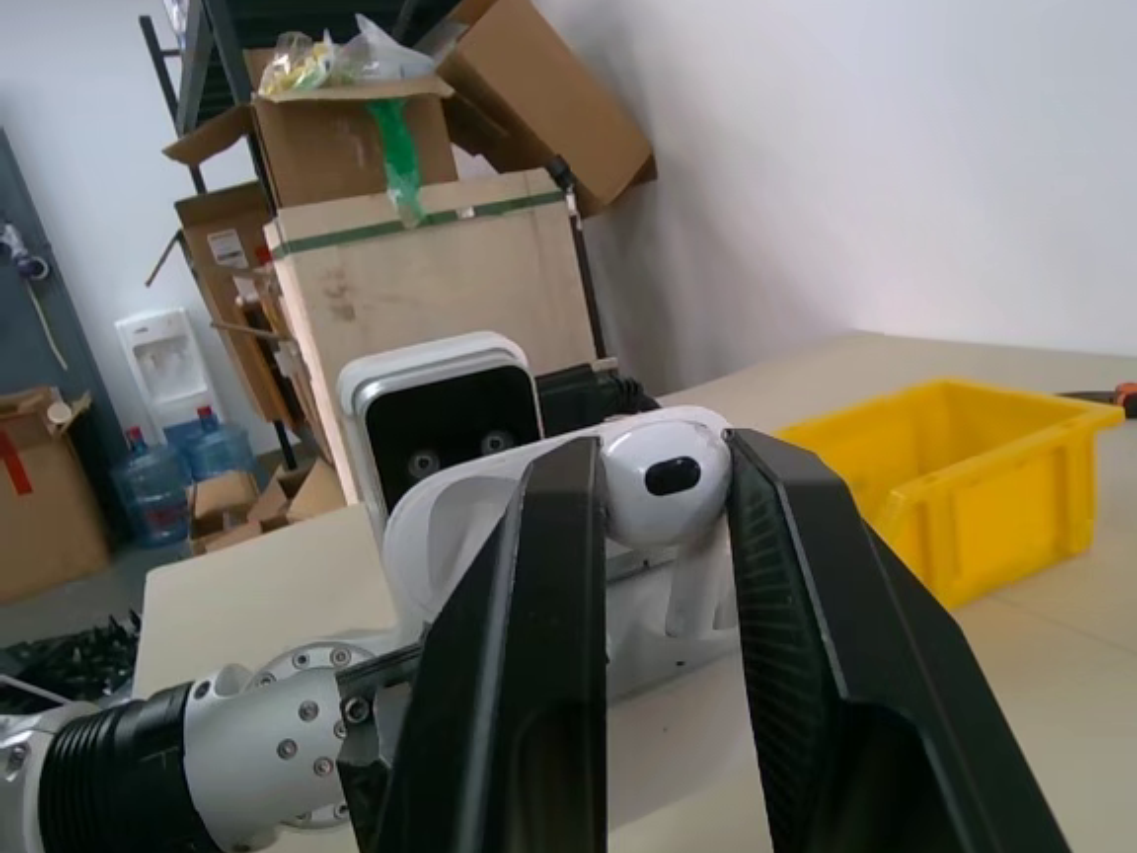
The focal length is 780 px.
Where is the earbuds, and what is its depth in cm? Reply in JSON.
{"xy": [666, 482], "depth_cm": 9.3}
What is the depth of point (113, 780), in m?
0.216
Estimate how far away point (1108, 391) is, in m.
0.624
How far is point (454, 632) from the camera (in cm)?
6.5
